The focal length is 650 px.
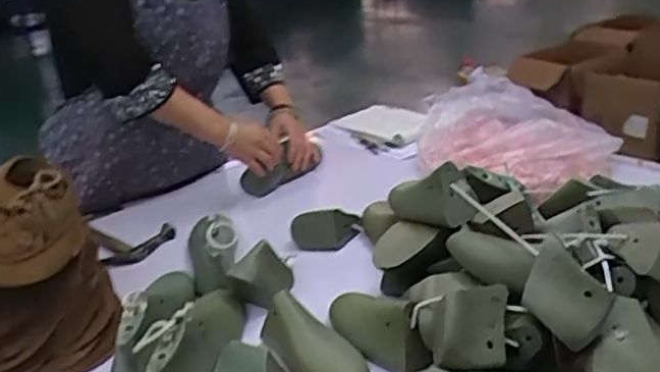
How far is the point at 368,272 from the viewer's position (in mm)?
1095

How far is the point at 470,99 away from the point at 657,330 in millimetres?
713

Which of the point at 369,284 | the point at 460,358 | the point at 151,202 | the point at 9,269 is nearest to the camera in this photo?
the point at 460,358

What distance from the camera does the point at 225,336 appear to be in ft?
2.822

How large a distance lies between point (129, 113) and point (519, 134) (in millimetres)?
704

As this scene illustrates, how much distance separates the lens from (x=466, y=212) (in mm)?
875

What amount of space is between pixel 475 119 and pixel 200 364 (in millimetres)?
745

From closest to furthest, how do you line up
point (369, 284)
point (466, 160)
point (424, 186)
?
point (424, 186), point (369, 284), point (466, 160)

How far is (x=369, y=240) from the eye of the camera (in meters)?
1.122

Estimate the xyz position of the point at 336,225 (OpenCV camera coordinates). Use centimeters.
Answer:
(1.1, 6.6, 108.3)

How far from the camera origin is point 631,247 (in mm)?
735

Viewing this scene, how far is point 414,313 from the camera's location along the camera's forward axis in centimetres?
77.7

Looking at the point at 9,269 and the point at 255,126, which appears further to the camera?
the point at 255,126

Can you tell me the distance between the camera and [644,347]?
2.210ft

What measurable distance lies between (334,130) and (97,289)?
2.345 feet

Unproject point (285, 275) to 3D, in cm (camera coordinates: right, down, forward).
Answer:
(-6.7, 13.6, 99.1)

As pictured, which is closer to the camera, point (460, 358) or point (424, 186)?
point (460, 358)

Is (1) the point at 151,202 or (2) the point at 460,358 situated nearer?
(2) the point at 460,358

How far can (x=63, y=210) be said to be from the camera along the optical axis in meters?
0.905

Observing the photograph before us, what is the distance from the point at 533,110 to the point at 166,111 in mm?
691

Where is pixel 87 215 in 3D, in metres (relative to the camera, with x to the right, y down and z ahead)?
(-0.476, 0.058, 1.292)

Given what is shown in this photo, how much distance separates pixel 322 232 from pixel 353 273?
88 mm

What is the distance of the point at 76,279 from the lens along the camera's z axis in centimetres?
87.6
